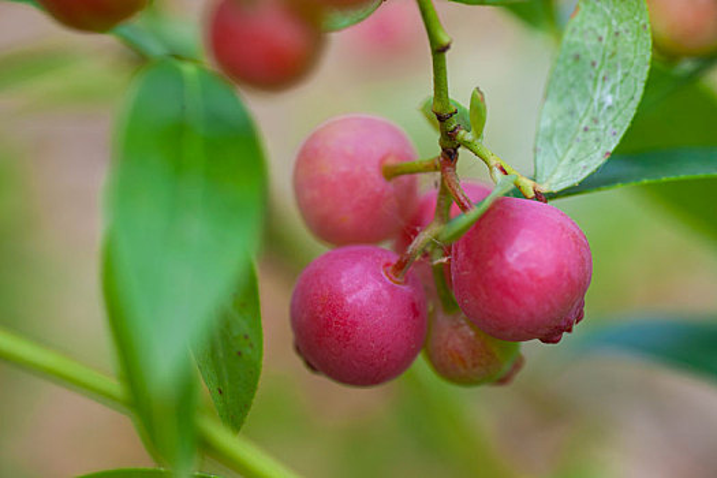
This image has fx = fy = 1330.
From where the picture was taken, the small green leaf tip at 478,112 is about 0.110 metres away.
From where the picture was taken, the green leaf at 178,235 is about 0.098 metres away.
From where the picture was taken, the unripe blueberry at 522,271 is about 0.106 metres away.
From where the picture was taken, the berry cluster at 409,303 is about 0.118 metres away.
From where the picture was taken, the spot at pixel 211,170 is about 0.108 metres away.
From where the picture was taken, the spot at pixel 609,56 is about 0.121 metres away.
